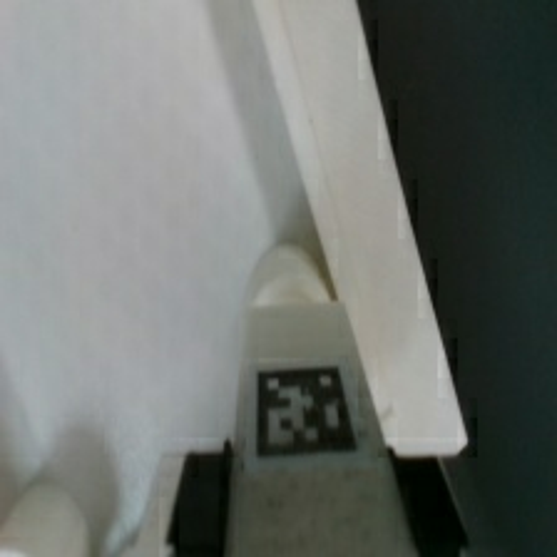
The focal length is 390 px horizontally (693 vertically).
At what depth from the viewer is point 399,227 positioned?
0.415 ft

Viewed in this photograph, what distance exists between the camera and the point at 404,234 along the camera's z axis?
5.00 inches

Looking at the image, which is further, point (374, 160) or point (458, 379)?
point (458, 379)

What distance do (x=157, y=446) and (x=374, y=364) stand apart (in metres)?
0.089

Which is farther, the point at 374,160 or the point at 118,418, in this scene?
the point at 118,418

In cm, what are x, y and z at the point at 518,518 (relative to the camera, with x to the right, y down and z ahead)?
(10.4, 6.0, 17.3)

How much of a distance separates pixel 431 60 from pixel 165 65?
0.320 ft

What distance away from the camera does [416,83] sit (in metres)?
0.147

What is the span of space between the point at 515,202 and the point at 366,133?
2.92 inches

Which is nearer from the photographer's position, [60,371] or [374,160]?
[374,160]

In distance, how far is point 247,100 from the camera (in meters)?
0.143

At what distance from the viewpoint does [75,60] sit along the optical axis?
14.0 centimetres

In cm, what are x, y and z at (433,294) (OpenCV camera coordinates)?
(6.1, 0.5, 15.8)

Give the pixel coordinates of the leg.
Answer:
(304, 399)

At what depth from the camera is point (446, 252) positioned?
0.156 m

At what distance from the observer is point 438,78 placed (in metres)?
0.148

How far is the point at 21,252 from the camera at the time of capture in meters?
0.148

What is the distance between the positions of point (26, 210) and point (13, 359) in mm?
34
